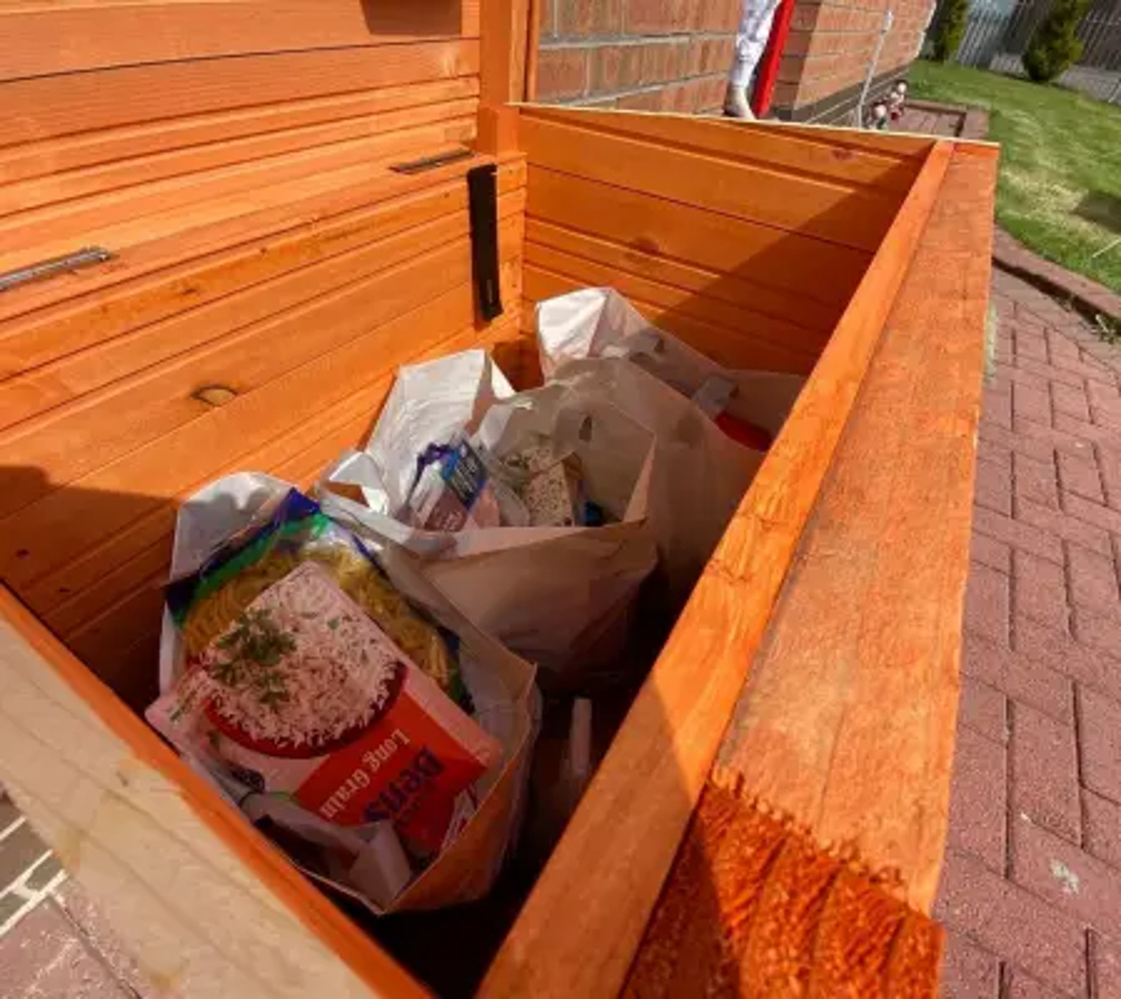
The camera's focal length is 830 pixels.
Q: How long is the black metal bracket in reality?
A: 8.1 in.
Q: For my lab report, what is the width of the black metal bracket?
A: 1.3 in.
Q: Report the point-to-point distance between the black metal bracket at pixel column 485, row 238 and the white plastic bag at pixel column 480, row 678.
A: 24.6 in.
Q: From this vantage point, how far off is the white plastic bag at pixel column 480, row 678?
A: 29.3 in.
